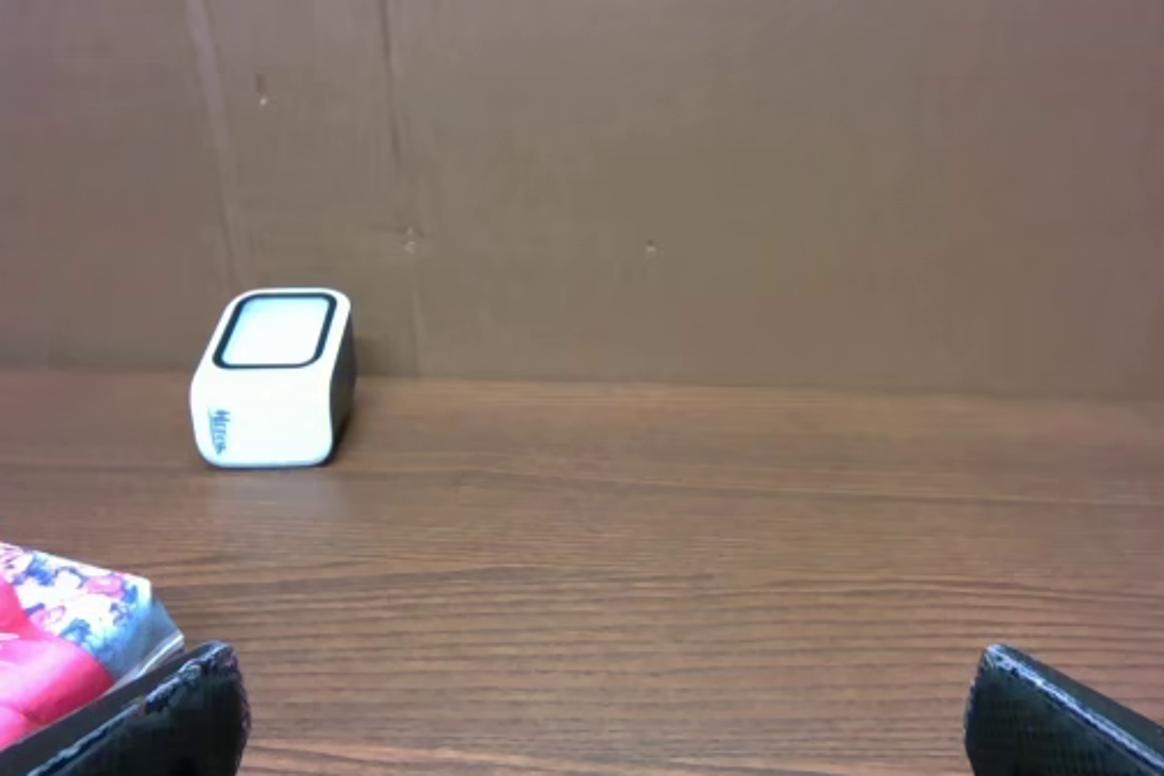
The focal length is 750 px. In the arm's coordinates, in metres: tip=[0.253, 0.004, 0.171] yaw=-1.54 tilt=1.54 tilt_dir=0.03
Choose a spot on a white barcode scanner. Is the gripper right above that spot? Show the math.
White barcode scanner: at (273, 378)
Spot straight below the gripper: below the picture
Offset right in the picture: about -0.213 m
Offset up in the picture: about 0.374 m
Picture right, in the arm's axes = (cos(yaw), sin(yaw)) = (cos(-1.54), sin(-1.54)) = (0.031, -1.000)
Picture up, in the arm's axes = (-sin(yaw), cos(yaw)) = (1.000, 0.031)
Move = offset right * picture right + offset up * picture up = -0.213 * (0.031, -1.000) + 0.374 * (1.000, 0.031) = (0.367, 0.225) m
New position = tip + move = (0.253, 0.004) + (0.367, 0.225) = (0.620, 0.229) m
Length of the move = sqrt(0.367^2 + 0.225^2) = 0.430 m
Lined up (within 0.02 m)? 0.430 >= 0.02, so no
